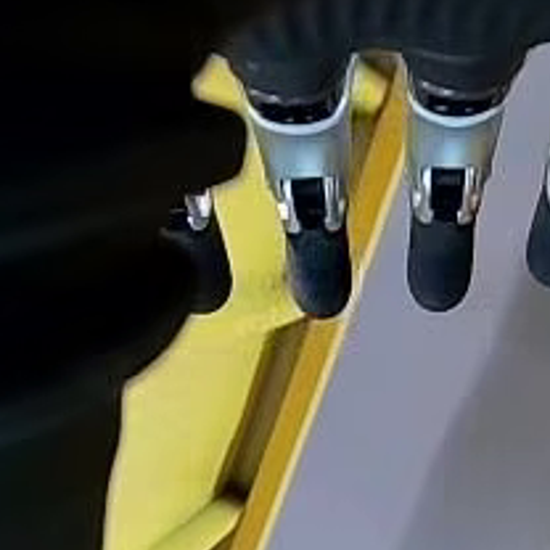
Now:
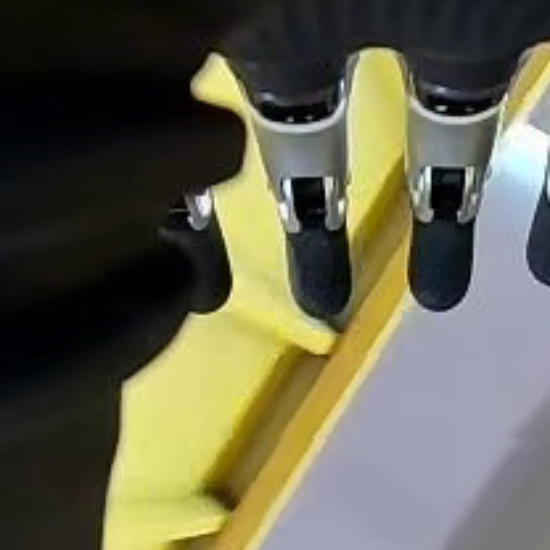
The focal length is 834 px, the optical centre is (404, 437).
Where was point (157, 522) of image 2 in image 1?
[260, 313]
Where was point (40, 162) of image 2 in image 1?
on the gripper
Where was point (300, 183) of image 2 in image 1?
on the gripper
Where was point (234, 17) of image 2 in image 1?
on the gripper
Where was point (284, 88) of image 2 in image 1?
on the gripper
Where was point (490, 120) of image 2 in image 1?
on the gripper
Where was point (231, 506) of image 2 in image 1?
hidden
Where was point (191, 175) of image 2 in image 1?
on the gripper
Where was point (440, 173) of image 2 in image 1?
on the gripper
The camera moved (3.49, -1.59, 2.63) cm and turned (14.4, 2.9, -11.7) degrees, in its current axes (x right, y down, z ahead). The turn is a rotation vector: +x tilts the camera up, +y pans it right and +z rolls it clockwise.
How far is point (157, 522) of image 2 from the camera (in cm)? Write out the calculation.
In image 1: (260, 313)
Lens distortion: small
Corrected for the turn = (260, 313) rotated by (-14.4, -2.9, 11.7) degrees = (225, 491)
Disparity in x = 225 − 157 = 68 px
Pixels from centre = 225 − 404 = -179 px
Depth = (focal length × move right − pixels from centre × move ahead) ÷ disparity = (834 × 3.49 − (-179) × 2.63) ÷ 68 = (2910.66 − (-470.77)) ÷ 68 = 3381.43 ÷ 68 = 49.7 cm
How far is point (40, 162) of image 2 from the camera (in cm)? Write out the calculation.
In image 1: it moves with the camera, so can't triangulate
Depth by eye ≈ 5.3 cm
